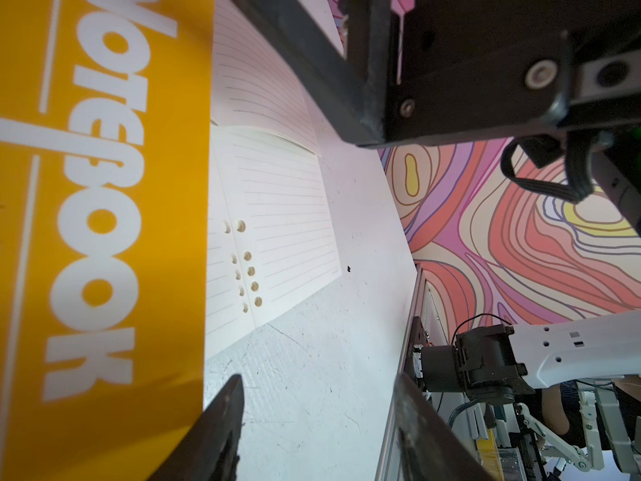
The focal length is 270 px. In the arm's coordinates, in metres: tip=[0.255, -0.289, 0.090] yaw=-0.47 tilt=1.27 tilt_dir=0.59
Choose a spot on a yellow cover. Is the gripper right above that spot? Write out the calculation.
Yellow cover: pixel (68, 251)
Spot straight below the gripper: (188, 392)
Gap right in the image ≈ -0.070 m
Gap up in the image ≈ 0.034 m
Image right, in the arm's axes = (cos(yaw), sin(yaw)) = (cos(-0.47), sin(-0.47)) = (0.892, -0.453)
Image up, in the arm's axes = (-sin(yaw), cos(yaw)) = (0.453, 0.892)
Move = gap right * image right + gap up * image up = -0.070 * (0.892, -0.453) + 0.034 * (0.453, 0.892) = (-0.047, 0.062) m
New position = tip + move = (0.255, -0.289) + (-0.047, 0.062) = (0.208, -0.227) m
Distance to move = sqrt((-0.047)^2 + 0.062^2) = 0.078 m
Lined up (within 0.02 m)? 0.078 >= 0.02, so no
